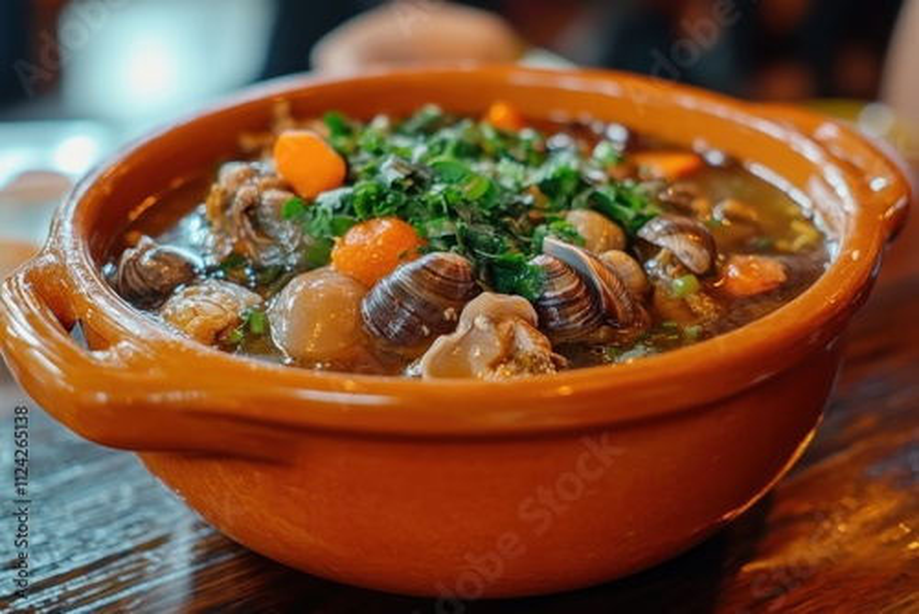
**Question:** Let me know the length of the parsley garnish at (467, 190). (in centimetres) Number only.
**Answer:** 9.8

